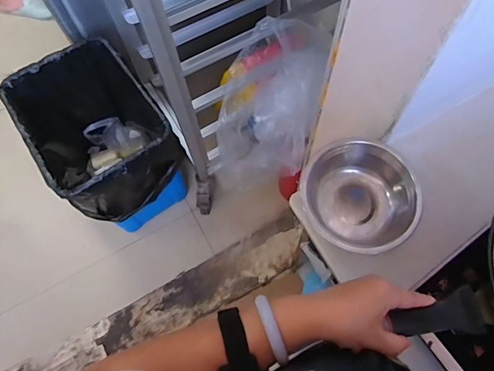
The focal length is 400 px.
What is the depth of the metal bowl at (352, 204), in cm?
63.1
